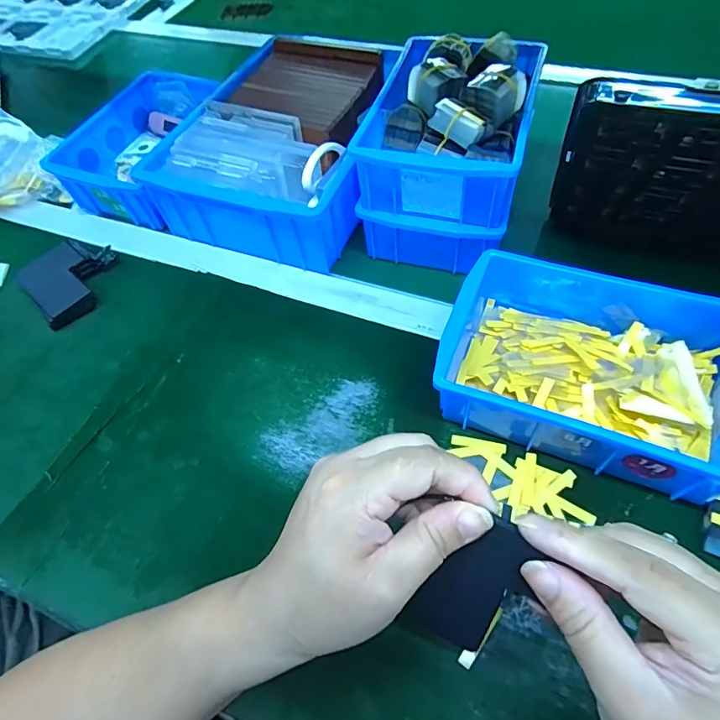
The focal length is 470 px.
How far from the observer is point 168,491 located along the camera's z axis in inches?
13.82

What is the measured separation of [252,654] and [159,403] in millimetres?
249

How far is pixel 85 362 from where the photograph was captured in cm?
42.6

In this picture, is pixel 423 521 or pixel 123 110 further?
pixel 123 110

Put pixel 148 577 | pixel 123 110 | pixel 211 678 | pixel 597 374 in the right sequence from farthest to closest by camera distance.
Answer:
pixel 123 110, pixel 597 374, pixel 148 577, pixel 211 678

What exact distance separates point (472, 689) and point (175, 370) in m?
0.322

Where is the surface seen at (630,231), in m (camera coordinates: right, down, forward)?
(0.261, -0.124, 0.451)

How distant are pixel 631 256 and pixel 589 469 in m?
0.266

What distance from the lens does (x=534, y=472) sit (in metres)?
0.333

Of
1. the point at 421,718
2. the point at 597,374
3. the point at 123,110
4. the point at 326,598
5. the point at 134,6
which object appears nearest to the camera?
the point at 326,598

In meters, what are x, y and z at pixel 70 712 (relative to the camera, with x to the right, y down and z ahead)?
(-0.138, 0.168, 0.223)

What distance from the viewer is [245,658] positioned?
19.6 cm

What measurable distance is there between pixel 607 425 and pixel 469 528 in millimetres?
188

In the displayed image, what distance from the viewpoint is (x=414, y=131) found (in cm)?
40.4

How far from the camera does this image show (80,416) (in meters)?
0.390

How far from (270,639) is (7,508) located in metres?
0.279

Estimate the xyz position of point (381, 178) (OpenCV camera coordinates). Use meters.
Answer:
(0.017, -0.148, 0.381)

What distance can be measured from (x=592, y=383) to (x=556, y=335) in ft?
0.153

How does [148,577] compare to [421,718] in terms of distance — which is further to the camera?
[148,577]

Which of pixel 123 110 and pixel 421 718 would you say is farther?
pixel 123 110

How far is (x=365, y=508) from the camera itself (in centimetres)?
18.3

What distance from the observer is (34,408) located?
15.59 inches

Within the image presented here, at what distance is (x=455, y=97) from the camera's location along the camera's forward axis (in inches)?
15.29
